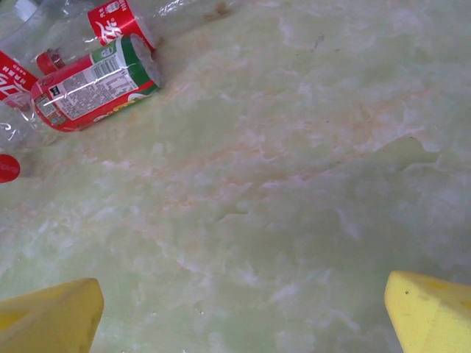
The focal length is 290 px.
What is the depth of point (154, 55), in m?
0.34
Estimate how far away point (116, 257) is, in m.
0.26
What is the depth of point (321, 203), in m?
0.24
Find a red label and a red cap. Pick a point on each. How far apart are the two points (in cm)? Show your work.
Red label: at (113, 21), depth ~ 29.6 cm
Red cap: at (10, 168), depth ~ 29.9 cm
Gap in the image plane ~ 18.9 cm
Depth gap = 29.9 - 29.6 = 0.3 cm
Total distance = sqrt(gap in the image plane**2 + depth gap**2) = sqrt(18.9**2 + 0.3**2) = 18.9 cm
